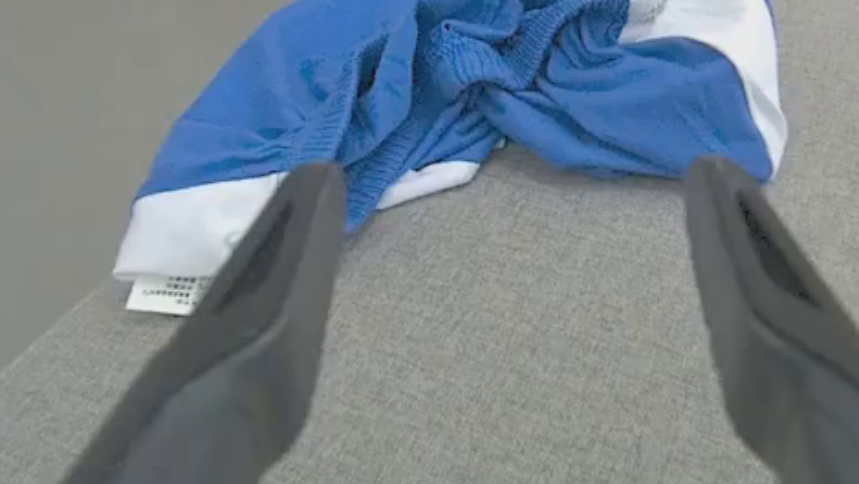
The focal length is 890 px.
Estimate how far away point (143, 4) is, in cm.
122.3
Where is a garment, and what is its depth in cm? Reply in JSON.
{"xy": [566, 41], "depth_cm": 33.9}
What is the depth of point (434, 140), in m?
0.33
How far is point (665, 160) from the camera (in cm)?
30.9
